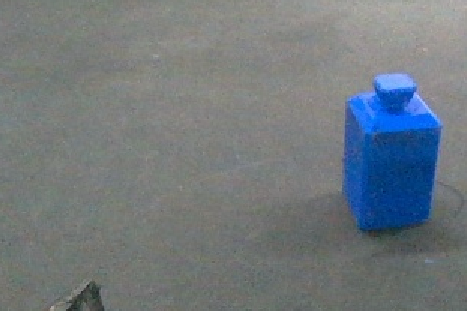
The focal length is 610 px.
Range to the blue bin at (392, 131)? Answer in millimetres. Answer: About 341 millimetres
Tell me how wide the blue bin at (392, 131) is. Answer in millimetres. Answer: About 58 millimetres
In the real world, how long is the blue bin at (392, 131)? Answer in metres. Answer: About 0.09 metres
